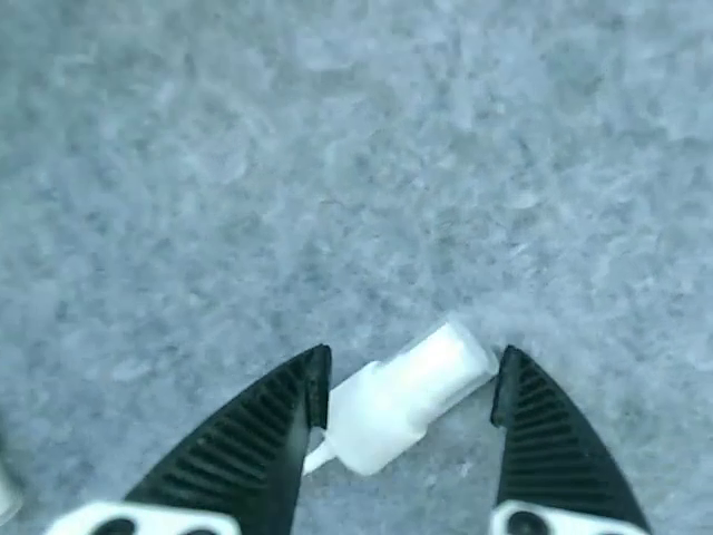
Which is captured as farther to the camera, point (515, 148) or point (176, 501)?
point (515, 148)

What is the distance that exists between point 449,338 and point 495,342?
0.051ft

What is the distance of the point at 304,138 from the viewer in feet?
0.39

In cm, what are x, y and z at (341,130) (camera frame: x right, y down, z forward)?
(-0.6, -3.2, 11.8)

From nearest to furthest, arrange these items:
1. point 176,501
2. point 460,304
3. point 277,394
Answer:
point 176,501 < point 277,394 < point 460,304

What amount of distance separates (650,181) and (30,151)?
0.15 metres

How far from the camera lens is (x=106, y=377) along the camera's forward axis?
146 millimetres

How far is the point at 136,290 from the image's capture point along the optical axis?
0.14 m

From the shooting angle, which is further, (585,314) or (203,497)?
(585,314)

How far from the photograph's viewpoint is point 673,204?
4.43 inches

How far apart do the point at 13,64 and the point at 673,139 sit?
0.16 m

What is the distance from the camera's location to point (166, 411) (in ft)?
0.48

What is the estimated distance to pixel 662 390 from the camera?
12.5 centimetres

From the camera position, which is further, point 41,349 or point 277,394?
point 41,349

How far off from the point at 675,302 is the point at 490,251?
1.75 inches

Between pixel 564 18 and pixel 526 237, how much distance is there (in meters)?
0.05

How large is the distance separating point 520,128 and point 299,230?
0.06 metres

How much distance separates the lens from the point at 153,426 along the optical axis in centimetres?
14.9

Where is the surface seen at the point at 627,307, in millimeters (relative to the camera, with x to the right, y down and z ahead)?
(62, 9, 120)

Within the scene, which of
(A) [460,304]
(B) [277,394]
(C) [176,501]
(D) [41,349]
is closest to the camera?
(C) [176,501]

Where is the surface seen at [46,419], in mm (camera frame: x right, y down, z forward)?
(-99, 46, 154)

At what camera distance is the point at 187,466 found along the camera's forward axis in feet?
0.28

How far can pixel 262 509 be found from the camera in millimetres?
78
